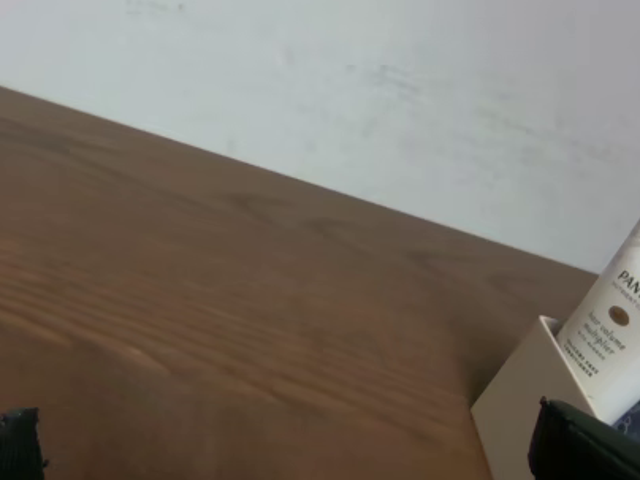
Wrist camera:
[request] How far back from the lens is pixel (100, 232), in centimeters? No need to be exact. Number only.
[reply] 41
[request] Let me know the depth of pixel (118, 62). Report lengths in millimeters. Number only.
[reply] 559
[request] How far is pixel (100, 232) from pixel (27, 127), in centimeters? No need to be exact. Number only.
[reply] 20
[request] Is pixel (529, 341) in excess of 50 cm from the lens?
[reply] no
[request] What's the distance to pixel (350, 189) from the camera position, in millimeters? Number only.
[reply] 632
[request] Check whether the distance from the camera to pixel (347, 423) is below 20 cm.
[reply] no
